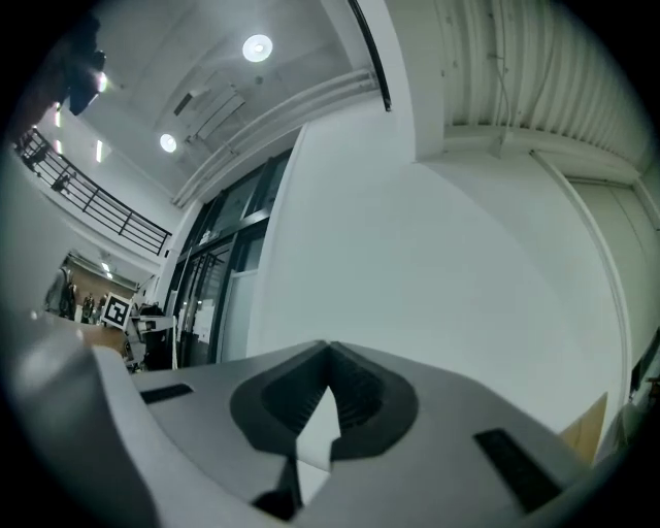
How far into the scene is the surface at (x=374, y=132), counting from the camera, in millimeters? I'd estimate 1264 millimeters.
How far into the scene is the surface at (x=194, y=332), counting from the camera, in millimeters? I'd estimate 1638 millimeters.
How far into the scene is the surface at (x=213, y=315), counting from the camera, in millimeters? I'd estimate 1473 millimeters.
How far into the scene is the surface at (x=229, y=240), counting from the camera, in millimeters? I'd estimate 2052 millimeters.
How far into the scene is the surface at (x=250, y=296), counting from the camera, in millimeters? I'd estimate 1477 millimeters.
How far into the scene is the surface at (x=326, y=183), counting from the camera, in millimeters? I'd estimate 1143 millimeters.
